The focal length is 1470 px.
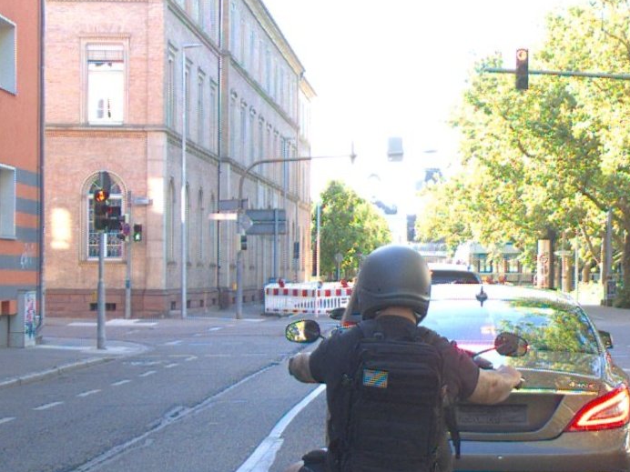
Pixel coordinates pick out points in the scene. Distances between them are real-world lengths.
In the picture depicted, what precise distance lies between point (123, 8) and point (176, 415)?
1340 inches

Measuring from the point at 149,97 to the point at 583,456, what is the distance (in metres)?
42.2

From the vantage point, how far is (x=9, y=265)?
2962 centimetres

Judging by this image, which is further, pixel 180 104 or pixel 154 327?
pixel 180 104

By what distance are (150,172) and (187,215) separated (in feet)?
5.95

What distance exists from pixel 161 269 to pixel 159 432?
1345 inches

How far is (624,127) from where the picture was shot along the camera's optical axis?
57.0m

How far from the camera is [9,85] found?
99.5 ft

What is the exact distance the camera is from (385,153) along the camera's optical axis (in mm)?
51922

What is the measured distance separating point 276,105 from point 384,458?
7435cm

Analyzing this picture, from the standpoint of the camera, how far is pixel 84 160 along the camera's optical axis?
4918 cm

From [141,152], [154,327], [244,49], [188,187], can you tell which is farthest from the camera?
[244,49]

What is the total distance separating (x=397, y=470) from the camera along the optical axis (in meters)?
4.79

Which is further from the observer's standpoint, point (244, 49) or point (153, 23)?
point (244, 49)

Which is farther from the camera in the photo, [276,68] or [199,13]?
[276,68]

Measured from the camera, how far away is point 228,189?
201 feet

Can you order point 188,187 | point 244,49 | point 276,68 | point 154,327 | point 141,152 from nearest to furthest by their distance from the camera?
1. point 154,327
2. point 141,152
3. point 188,187
4. point 244,49
5. point 276,68

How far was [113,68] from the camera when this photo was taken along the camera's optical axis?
55.3m

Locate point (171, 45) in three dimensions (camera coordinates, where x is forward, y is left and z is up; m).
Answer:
(50.15, 4.75, 6.11)

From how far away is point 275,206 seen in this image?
7817cm

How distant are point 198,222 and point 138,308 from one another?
7.74 m

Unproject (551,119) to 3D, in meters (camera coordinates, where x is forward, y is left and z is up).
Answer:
(69.51, -11.27, 5.32)

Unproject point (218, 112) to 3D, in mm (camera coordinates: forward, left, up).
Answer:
(61062, 3875, 4829)
